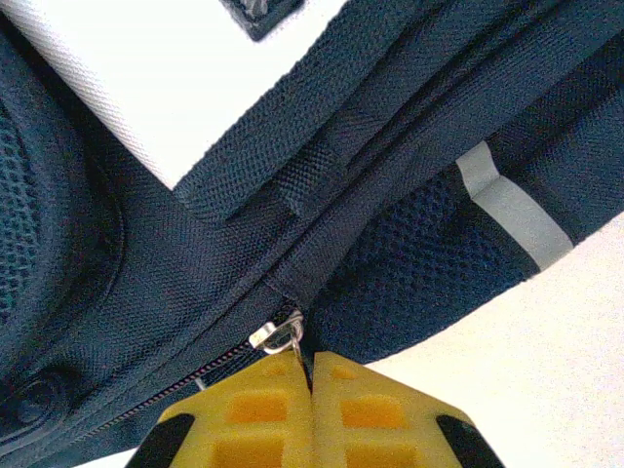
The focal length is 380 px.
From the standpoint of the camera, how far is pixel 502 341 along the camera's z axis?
154 mm

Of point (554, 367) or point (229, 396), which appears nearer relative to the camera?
point (229, 396)

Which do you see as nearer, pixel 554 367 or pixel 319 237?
pixel 319 237

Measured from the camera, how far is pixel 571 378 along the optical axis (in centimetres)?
15.4

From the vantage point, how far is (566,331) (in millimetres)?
150

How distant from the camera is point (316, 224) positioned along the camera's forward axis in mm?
89

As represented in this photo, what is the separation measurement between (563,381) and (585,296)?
37 mm

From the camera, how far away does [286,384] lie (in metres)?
0.074

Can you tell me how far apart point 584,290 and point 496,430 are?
7.0 centimetres

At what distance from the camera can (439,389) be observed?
163 millimetres

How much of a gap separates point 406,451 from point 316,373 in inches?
0.95

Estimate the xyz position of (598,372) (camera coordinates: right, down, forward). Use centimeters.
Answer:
(11.5, 5.6, 15.2)

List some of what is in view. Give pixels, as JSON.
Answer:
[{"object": "bag", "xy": [146, 273]}]

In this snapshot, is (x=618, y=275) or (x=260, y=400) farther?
(x=618, y=275)

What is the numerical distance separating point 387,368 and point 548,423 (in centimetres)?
7.1

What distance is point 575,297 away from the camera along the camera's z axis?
14.6 centimetres

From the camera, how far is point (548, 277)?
0.146 m

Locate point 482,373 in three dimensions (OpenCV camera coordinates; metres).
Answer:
(0.072, 0.058, 0.158)
